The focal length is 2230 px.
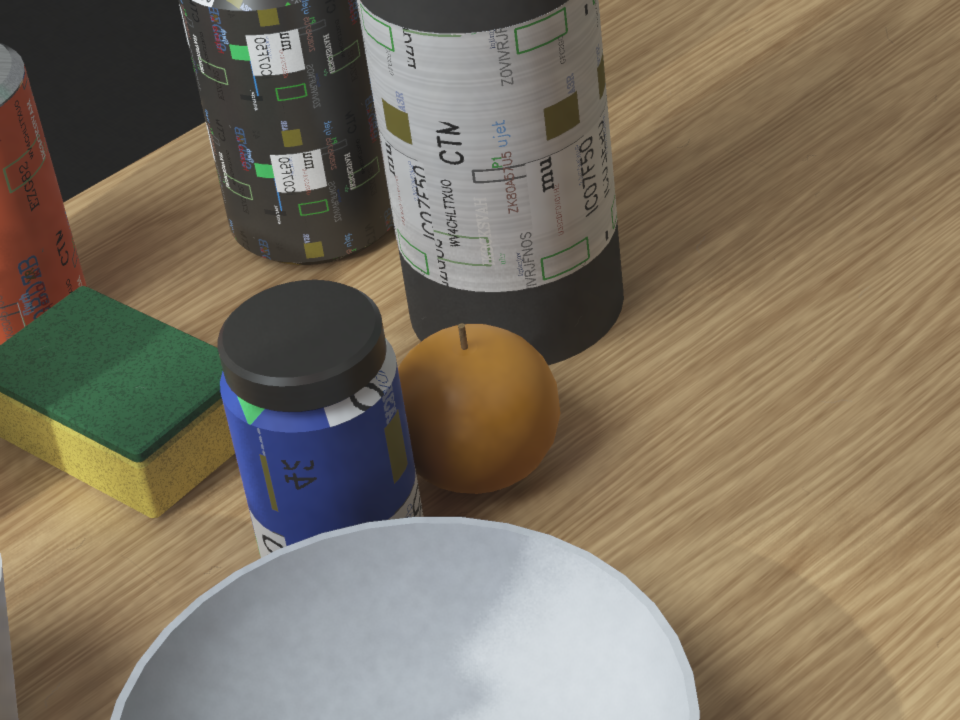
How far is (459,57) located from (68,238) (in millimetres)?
211

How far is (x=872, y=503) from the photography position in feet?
2.614

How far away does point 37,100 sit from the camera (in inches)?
87.90

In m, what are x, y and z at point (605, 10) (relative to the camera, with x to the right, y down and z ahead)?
(0.061, -0.169, 1.076)

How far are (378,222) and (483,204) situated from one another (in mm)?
123

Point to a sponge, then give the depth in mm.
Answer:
(115,400), 832 mm

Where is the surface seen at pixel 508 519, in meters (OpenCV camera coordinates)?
(0.010, 0.058, 0.811)

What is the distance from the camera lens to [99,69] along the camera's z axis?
2266 mm

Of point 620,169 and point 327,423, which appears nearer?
point 327,423

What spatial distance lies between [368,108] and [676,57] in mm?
192

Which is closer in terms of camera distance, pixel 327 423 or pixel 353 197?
pixel 327 423

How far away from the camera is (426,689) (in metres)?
0.744

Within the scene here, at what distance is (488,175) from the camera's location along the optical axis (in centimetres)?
81.5

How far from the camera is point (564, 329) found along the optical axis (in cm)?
86.8

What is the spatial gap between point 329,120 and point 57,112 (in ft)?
4.503

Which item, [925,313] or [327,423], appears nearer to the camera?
[327,423]

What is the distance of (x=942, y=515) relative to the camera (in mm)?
788

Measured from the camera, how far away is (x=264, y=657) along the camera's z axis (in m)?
0.739
